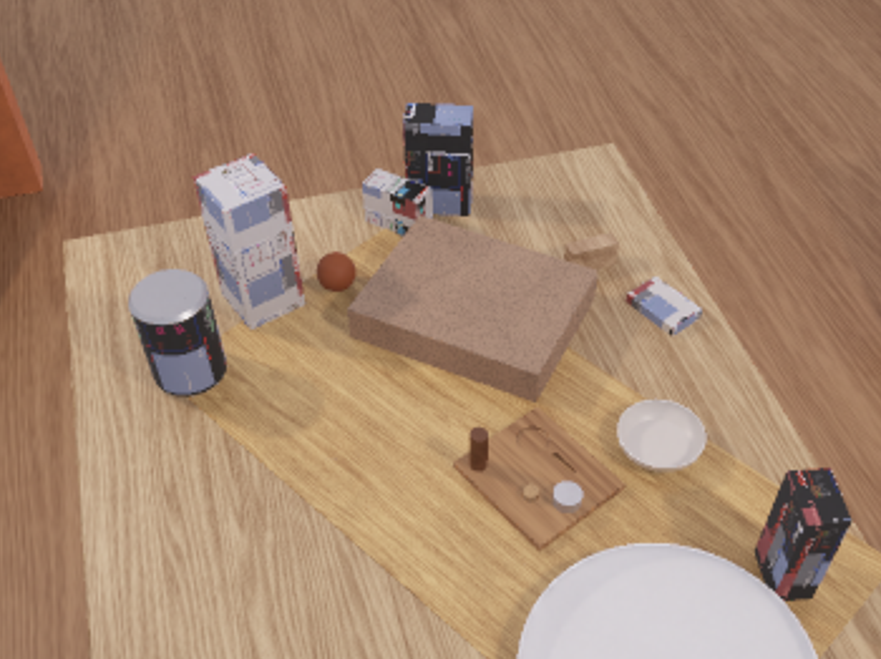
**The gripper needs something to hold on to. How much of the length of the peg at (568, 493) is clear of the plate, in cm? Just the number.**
1.3

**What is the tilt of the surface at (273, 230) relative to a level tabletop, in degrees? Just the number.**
90

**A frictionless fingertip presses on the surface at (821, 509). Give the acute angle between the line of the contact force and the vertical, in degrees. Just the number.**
2

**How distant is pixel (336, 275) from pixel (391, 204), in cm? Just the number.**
12.4

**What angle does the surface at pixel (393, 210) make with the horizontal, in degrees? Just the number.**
89

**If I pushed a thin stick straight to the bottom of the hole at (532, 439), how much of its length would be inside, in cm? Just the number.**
0.3

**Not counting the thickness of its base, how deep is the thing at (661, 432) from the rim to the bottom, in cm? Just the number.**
1.7

